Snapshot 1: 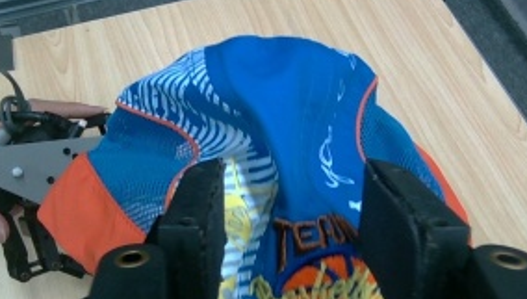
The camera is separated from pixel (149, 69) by 43.8 cm.
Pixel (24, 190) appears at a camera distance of 24.2 cm.
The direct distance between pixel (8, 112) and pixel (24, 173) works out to 5.0 cm.
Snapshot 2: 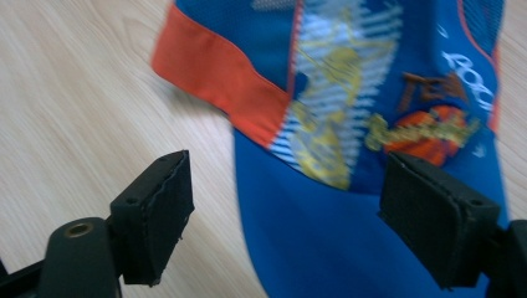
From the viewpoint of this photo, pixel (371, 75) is 10.1 cm away.
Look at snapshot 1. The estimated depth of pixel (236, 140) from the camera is 13.9 cm.
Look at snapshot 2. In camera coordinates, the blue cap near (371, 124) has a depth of 10.4 cm.
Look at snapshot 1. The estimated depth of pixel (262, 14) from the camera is 48.8 cm.
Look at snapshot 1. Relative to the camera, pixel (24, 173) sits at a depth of 24.1 cm.
